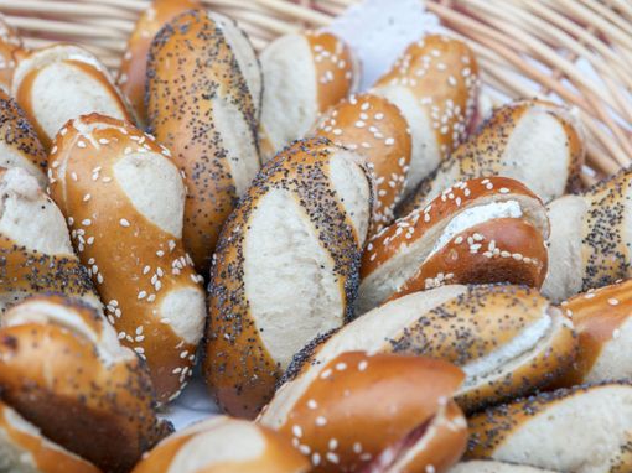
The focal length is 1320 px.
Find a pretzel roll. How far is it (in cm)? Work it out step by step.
Position in the image: (459, 337)
Edge pixels: (295, 357), (573, 334)
Apparent span = sqrt((573 - 295)^2 + (357 - 334)^2) = 279 px
Actual span: about 9.0 cm
Depth = focal length * actual span / apparent span = 1320 * 9.0 / 279 = 42.6 cm
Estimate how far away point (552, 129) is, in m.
0.523
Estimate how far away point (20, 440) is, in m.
0.384
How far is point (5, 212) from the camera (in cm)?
43.8
